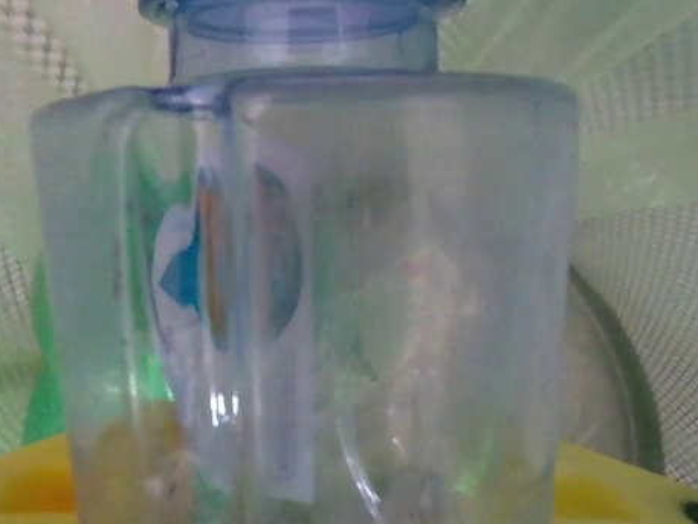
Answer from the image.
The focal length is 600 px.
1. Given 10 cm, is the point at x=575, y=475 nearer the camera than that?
Yes.
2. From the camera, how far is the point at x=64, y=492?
Along the camera's viewing axis, the point at x=64, y=492 is 7.1 cm out.
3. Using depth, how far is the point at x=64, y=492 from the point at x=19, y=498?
The real-world distance between the point at x=64, y=492 and the point at x=19, y=498 is approximately 0.5 cm.
